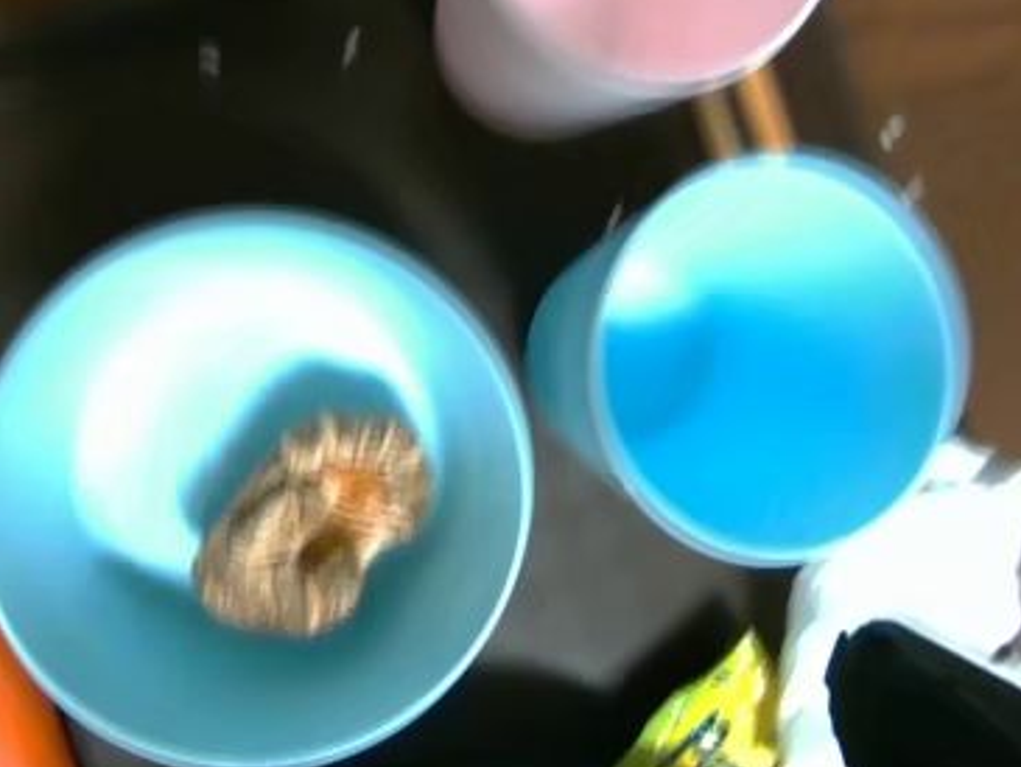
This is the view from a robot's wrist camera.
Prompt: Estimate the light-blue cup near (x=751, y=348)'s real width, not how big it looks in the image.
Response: 3.1 inches.

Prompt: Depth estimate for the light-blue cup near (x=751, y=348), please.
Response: 9.0 inches.

